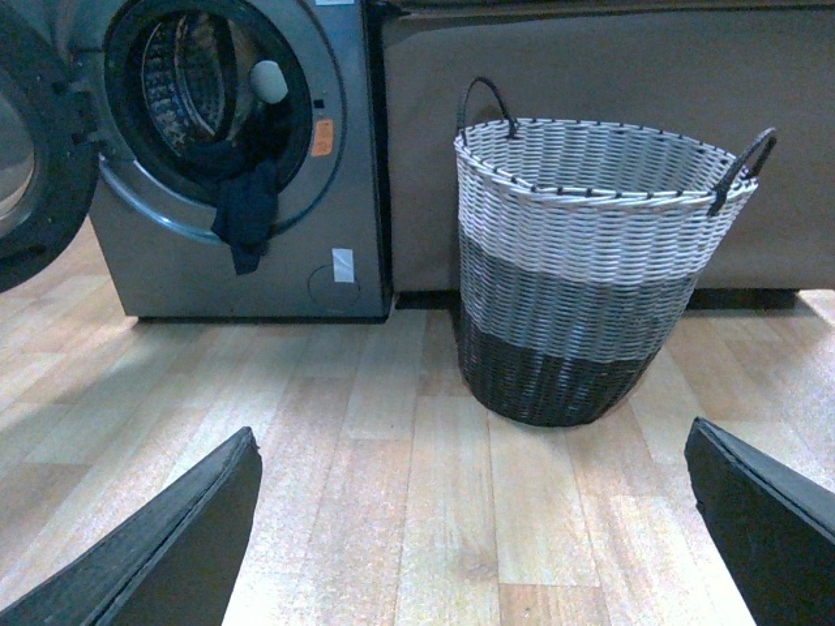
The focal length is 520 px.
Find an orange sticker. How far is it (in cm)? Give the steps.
Position in the image: (322, 140)
Edge pixels: (322, 120), (322, 155)
Size in pixels = 155 − 120 = 35 px
True size ≈ 6.1 cm
Distance from the camera = focal length × true size ÷ size in pixels = 520 × 6.1 ÷ 35 = 90.6 cm
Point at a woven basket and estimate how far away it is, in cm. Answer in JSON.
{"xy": [592, 222], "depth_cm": 65.5}
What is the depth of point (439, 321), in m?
1.165
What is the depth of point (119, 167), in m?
0.978
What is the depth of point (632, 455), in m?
0.825
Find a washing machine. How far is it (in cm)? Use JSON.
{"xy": [123, 91], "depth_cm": 89.3}
